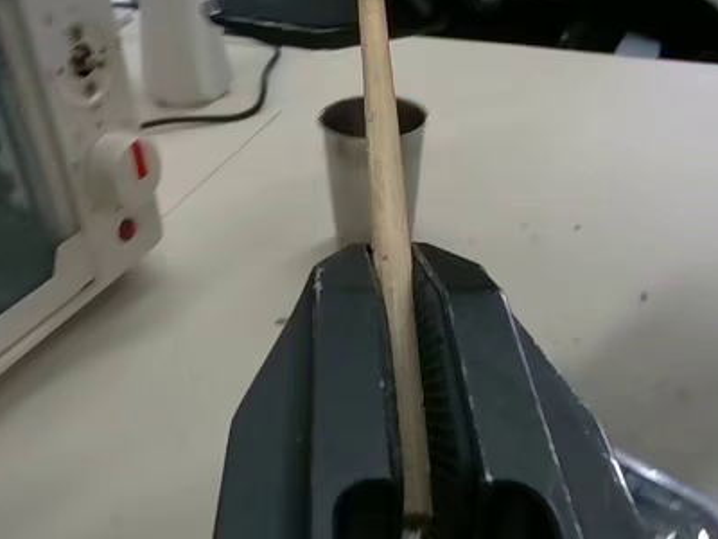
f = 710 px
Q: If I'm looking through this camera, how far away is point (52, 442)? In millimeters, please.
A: 328 mm
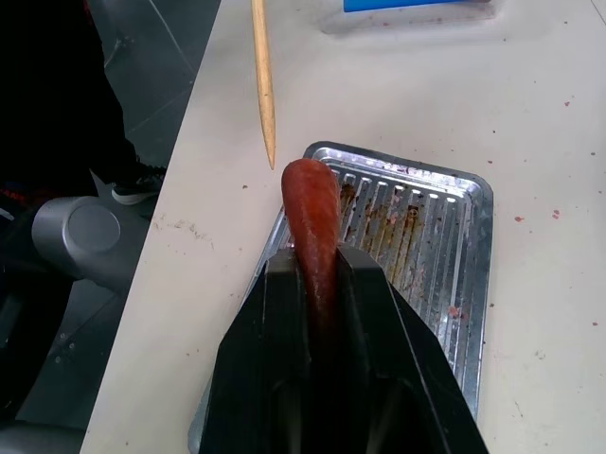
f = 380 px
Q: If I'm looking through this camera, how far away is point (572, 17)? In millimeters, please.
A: 391 mm
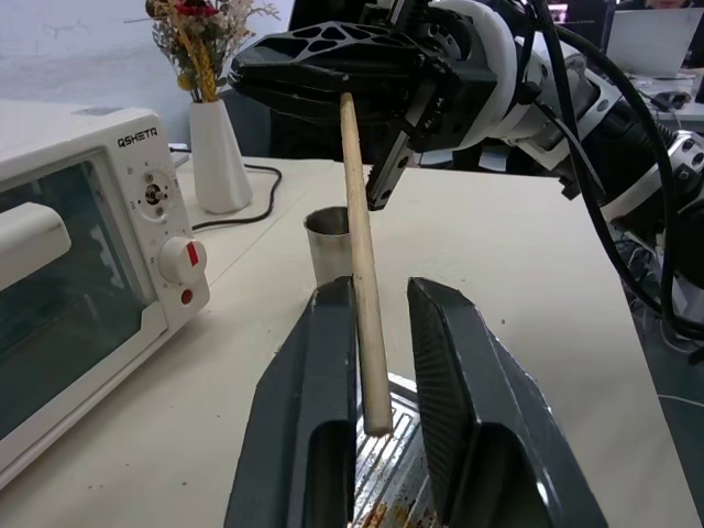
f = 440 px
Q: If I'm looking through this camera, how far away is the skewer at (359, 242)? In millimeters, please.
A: 102 mm
